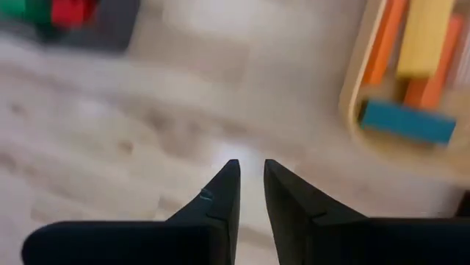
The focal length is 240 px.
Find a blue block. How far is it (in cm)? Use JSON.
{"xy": [424, 126], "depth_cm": 20.5}
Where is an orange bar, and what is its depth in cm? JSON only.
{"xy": [424, 88], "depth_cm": 19.6}
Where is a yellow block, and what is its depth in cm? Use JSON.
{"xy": [429, 13], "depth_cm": 18.4}
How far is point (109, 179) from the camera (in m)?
0.272
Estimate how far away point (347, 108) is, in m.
0.157
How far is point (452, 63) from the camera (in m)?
0.195
